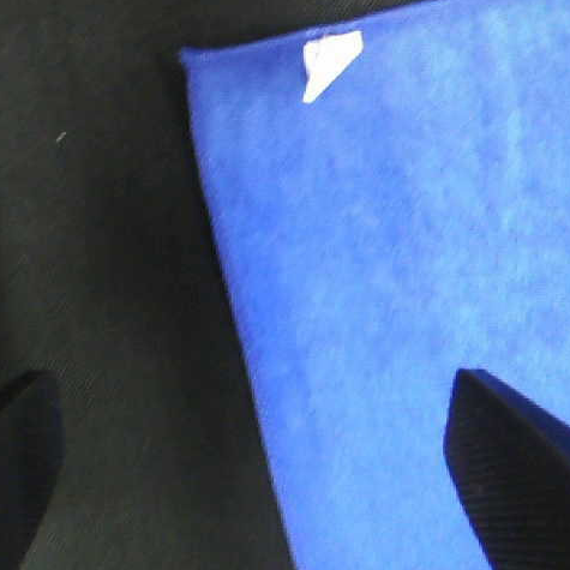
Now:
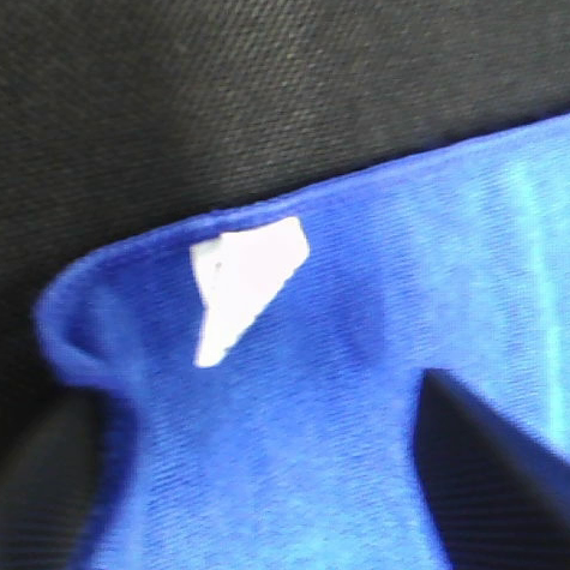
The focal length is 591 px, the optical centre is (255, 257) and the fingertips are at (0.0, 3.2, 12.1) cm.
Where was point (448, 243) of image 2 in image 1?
[447, 54]
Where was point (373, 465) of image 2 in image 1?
[395, 173]
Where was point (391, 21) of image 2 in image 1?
out of view
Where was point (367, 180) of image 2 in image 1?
[400, 13]
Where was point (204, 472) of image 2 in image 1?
[302, 159]
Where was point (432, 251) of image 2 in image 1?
[437, 58]
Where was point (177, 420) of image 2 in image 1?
[289, 131]
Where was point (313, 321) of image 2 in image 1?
[364, 90]
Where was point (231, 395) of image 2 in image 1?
[317, 124]
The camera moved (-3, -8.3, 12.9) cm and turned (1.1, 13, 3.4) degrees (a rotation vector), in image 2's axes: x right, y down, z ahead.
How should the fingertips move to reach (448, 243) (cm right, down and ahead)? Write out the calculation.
In image 1: (447, 54)
Lens distortion: small
With the camera's turn undone = (447, 54) rotated by (-1.1, -13, -3.4) degrees = (295, 68)
Shift in y = 68 − 243 = -175 px
Pixels from centre = 68 − 257 = -189 px
Depth = (focal length × move down − pixels from centre × move ahead) ÷ shift = (591 × (-8.3) − (-189) × 12.9) ÷ (-175) = (-4905.3 − (-2438.1)) ÷ (-175) = -2467.2 ÷ (-175) = 14.1 cm
Right of the camera = (x − centre x) × depth ÷ focal length = (448 − 255) × 14.1 ÷ 591 = 4.6 cm
Down from the camera = (y − centre y) × depth ÷ focal length = (243 − 257) × 14.1 ÷ 591 = -0.3 cm
Offset = (right, down, depth) − fingertips = (4.6, -0.3, 14.1) − (0.0, 3.2, 12.1) = (4.6, -3.5, 2.0) cm
If I closed now, would that point be between the fingertips? no
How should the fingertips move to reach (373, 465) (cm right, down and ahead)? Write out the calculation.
In image 1: (395, 173)
Lens distortion: small
With the camera's turn undone = (395, 173) rotated by (-1.1, -13, -3.4) degrees = (254, 183)
Shift in y = 183 − 465 = -282 px
Pixels from centre = 183 − 257 = -74 px
Depth = (focal length × move down − pixels from centre × move ahead) ÷ shift = (591 × (-8.3) − (-74) × 12.9) ÷ (-282) = (-4905.3 − (-954.6)) ÷ (-282) = -3950.7 ÷ (-282) = 14.0 cm
Right of the camera = (x − centre x) × depth ÷ focal length = (373 − 255) × 14.0 ÷ 591 = 2.8 cm
Down from the camera = (y − centre y) × depth ÷ focal length = (465 − 257) × 14.0 ÷ 591 = 4.9 cm
Offset = (right, down, depth) − fingertips = (2.8, 4.9, 14.0) − (0.0, 3.2, 12.1) = (2.8, 1.7, 1.9) cm
If I closed now, would that point be between the fingertips? no
